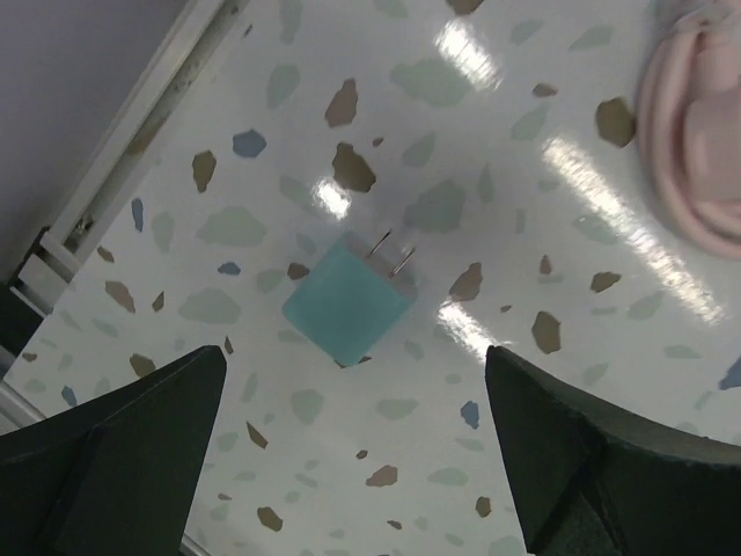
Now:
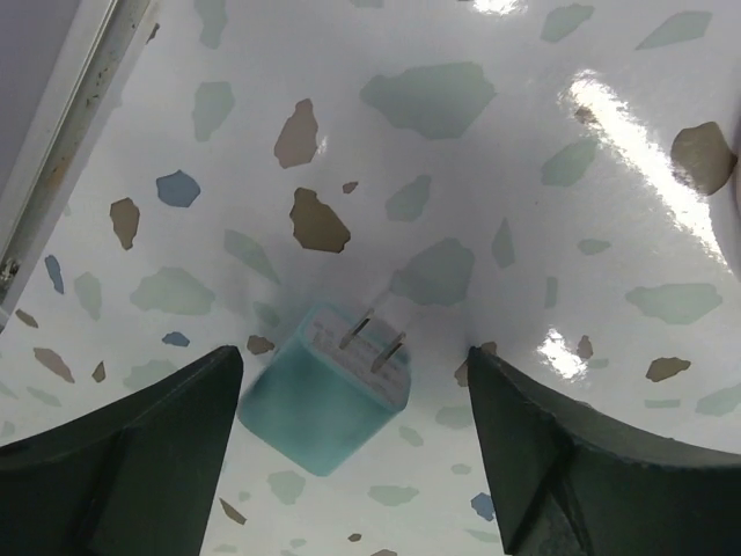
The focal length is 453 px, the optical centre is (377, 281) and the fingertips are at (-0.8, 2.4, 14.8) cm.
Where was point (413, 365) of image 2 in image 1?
[418, 285]
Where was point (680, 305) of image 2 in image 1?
[611, 229]
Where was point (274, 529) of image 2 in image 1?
[292, 451]
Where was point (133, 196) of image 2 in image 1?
[213, 149]
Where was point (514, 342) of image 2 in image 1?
[494, 261]
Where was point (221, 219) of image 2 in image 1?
[279, 167]
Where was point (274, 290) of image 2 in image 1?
[314, 223]
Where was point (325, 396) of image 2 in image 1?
[356, 290]
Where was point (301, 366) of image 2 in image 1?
[338, 265]
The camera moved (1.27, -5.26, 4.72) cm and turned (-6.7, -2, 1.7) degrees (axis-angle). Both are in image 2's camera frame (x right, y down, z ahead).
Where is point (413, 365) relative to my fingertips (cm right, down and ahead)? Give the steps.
In image 1: (418, 285)
Lens distortion: small
Corrected for the turn = (418, 285) rotated by (6.7, 2, -1.7) degrees = (434, 230)
Disparity in y = 230 - 365 = -135 px
Pixels from centre = 230 - 281 = -51 px
Depth = (focal length * move down - pixels from centre * move ahead) / disparity = (453 * (-5.26) - (-51) * 4.72) / (-135) = (-2382.78 - (-240.72)) / (-135) = -2142.06 / (-135) = 15.9 cm
Right of the camera = (x - centre x) * depth / focal length = (413 - 377) * 15.9 / 453 = 1.3 cm
Down from the camera = (y - centre y) * depth / focal length = (365 - 281) * 15.9 / 453 = 2.9 cm
Offset = (right, down, depth) - fingertips = (1.3, 2.9, 15.9) - (-0.8, 2.4, 14.8) = (2.1, 0.5, 1.1) cm
Between the fingers? maybe
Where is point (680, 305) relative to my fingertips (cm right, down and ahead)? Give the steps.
In image 1: (611, 229)
Lens distortion: small
Corrected for the turn = (611, 229) rotated by (6.7, 2, -1.7) degrees = (634, 165)
Disparity in y = 165 - 305 = -140 px
Pixels from centre = 165 - 281 = -116 px
Depth = (focal length * move down - pixels from centre * move ahead) / disparity = (453 * (-5.26) - (-116) * 4.72) / (-140) = (-2382.78 - (-547.52)) / (-140) = -1835.26 / (-140) = 13.1 cm
Right of the camera = (x - centre x) * depth / focal length = (680 - 377) * 13.1 / 453 = 8.8 cm
Down from the camera = (y - centre y) * depth / focal length = (305 - 281) * 13.1 / 453 = 0.7 cm
Offset = (right, down, depth) - fingertips = (8.8, 0.7, 13.1) - (-0.8, 2.4, 14.8) = (9.6, -1.7, -1.7) cm
Between the fingers? no
